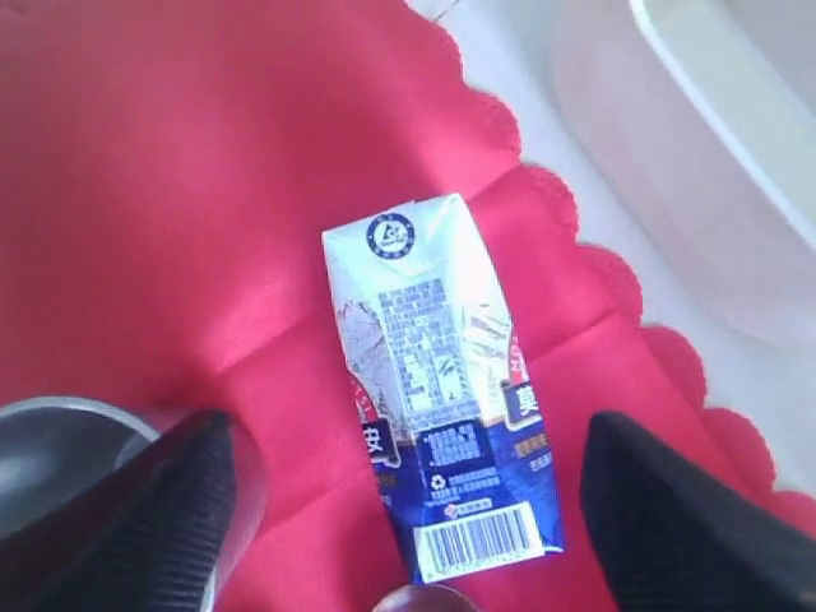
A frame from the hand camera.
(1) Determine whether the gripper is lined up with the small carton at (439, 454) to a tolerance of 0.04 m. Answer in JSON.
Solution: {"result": true}
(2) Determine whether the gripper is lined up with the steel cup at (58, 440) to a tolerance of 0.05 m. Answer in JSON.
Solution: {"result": false}
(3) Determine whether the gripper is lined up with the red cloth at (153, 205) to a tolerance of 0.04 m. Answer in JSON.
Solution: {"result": false}
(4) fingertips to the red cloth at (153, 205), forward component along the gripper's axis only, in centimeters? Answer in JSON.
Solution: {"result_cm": 12.1}
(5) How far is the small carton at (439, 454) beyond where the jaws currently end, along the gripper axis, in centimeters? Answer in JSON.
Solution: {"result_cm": 4.0}
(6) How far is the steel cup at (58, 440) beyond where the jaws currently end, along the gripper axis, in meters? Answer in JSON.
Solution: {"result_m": 0.067}
